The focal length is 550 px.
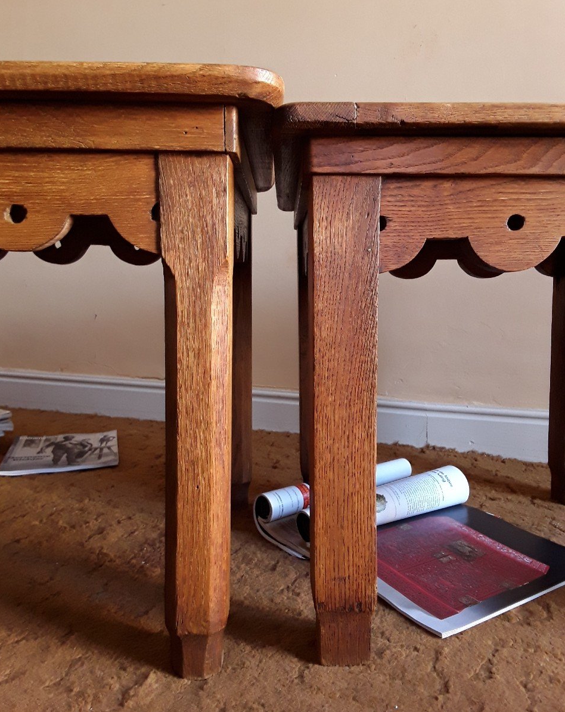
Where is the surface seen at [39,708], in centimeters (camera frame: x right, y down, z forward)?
(-27, 38, 60)

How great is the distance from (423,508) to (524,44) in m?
1.21

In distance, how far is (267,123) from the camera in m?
0.66

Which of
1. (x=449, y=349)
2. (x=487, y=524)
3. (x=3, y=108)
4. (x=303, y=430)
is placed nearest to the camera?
(x=3, y=108)

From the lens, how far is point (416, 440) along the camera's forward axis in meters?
1.61

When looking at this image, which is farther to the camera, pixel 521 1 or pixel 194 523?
pixel 521 1

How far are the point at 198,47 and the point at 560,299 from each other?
127 centimetres

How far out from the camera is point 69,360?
75.8 inches

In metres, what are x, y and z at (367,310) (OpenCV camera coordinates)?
(0.10, -0.05, 0.64)

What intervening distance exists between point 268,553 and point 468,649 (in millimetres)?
365

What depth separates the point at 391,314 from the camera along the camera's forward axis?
158 cm

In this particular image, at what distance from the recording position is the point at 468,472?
1.39 m

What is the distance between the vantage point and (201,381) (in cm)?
62

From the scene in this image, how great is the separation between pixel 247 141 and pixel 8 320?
1.55 m

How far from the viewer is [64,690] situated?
0.63 m

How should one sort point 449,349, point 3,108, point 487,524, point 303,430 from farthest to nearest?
point 449,349, point 303,430, point 487,524, point 3,108

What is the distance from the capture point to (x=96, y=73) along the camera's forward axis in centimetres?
56

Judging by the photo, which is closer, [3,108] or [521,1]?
[3,108]

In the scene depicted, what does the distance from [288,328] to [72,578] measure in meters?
1.01

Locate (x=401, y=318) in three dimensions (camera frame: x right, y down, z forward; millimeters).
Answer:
(340, -108, 1583)

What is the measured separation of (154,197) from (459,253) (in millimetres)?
626

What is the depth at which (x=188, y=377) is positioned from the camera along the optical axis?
62 cm

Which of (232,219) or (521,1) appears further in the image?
(521,1)
